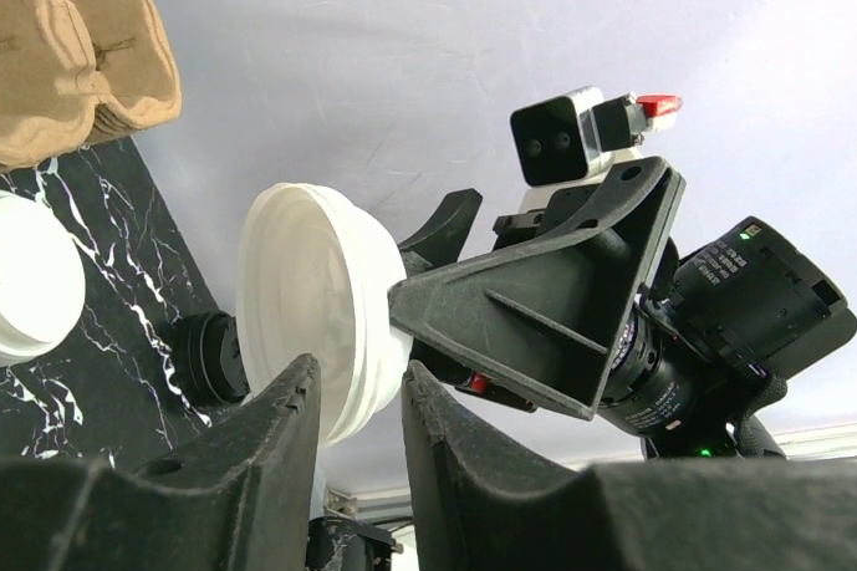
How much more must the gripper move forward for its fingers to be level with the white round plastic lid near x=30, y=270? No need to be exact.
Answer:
Roughly 105 mm.
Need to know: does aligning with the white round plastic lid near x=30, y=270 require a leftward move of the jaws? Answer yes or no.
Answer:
Yes.
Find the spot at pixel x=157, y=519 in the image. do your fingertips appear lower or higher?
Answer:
Higher.
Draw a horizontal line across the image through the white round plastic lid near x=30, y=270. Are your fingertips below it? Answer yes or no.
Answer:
Yes.
